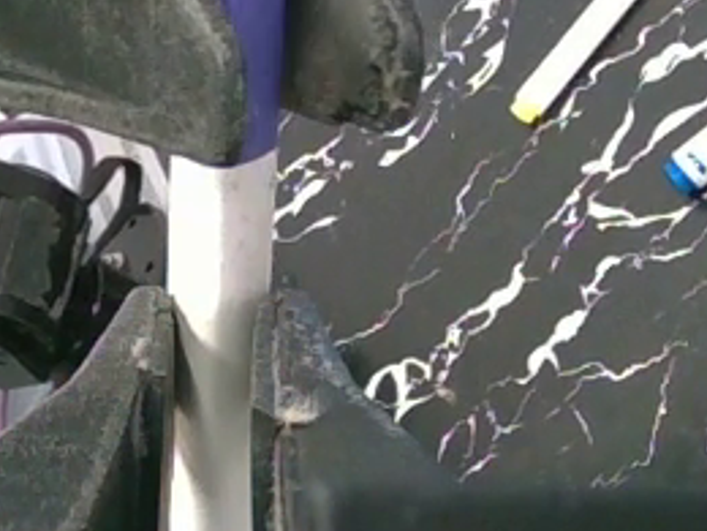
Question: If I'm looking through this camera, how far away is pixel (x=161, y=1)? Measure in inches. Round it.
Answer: 5 in.

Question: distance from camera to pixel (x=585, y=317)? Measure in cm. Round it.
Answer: 44 cm.

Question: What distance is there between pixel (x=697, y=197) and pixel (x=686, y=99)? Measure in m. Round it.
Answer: 0.04 m.

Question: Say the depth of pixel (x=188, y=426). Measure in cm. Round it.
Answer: 14 cm.

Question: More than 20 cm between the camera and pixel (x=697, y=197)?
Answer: Yes.

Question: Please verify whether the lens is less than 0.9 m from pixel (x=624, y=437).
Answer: Yes.

